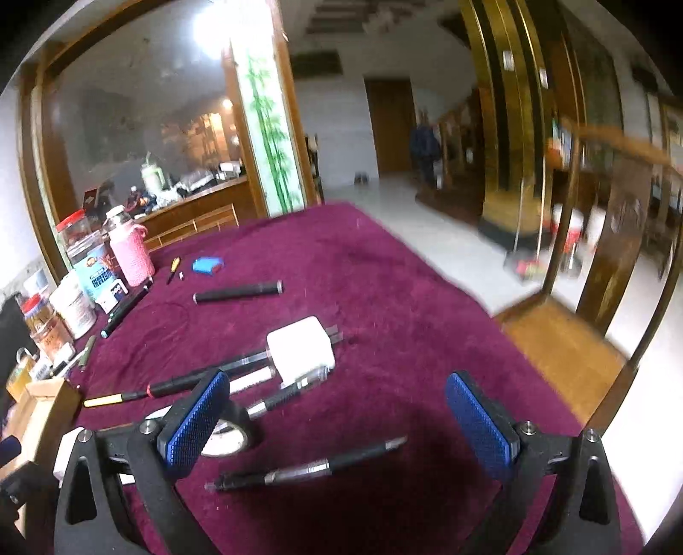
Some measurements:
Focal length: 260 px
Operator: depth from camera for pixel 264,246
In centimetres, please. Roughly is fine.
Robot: About 49 centimetres.
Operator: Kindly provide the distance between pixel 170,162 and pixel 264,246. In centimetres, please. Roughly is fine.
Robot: About 108 centimetres.
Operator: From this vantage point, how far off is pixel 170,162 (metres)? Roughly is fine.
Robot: About 1.03 metres.
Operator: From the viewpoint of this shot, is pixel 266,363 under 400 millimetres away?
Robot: Yes.
